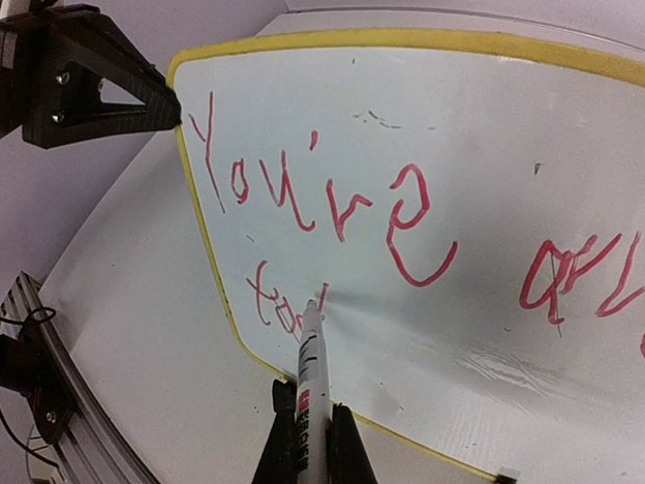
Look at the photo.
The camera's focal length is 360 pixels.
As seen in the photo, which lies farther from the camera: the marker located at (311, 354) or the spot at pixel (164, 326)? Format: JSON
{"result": "spot at pixel (164, 326)"}

